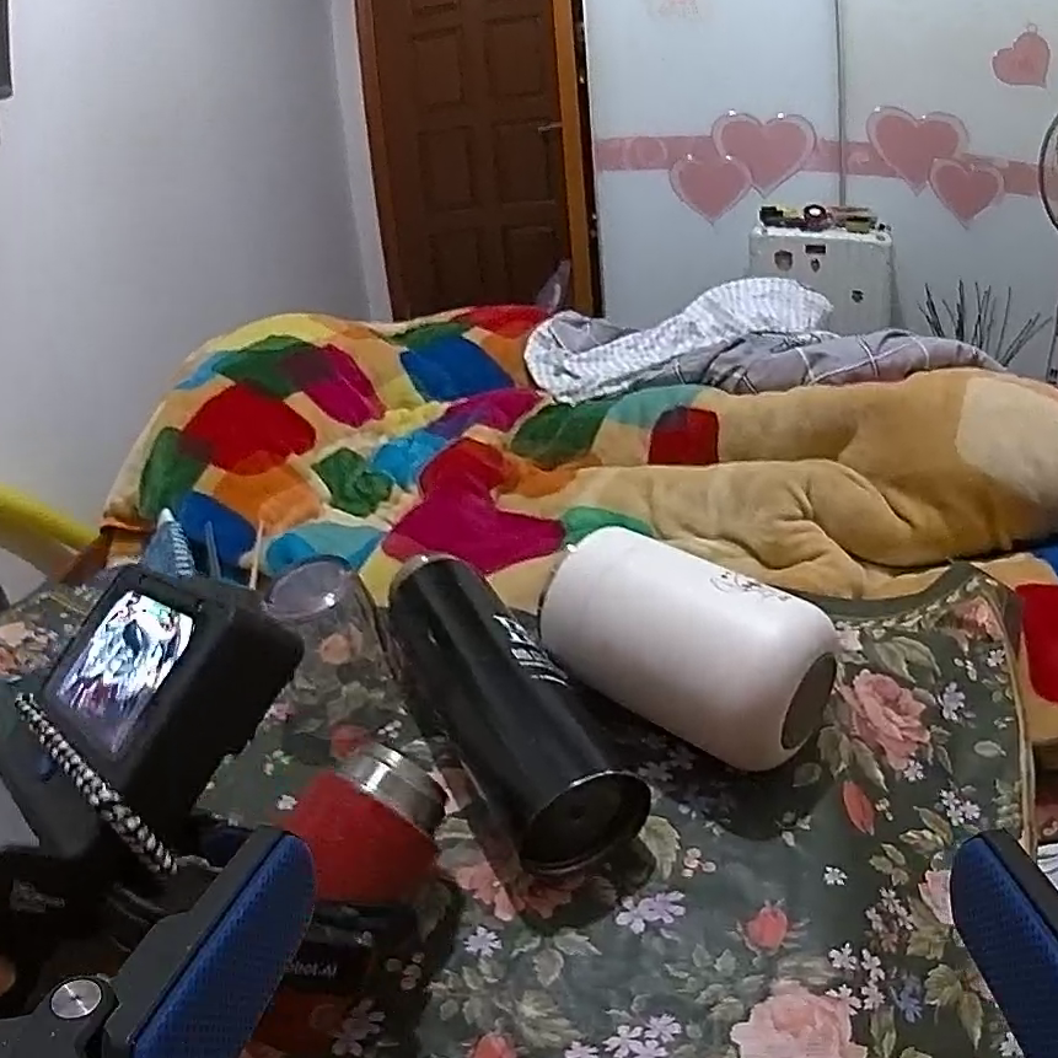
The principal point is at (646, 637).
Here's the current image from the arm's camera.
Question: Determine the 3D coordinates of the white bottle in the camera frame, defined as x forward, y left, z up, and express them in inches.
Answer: 12.7, -1.8, -0.6

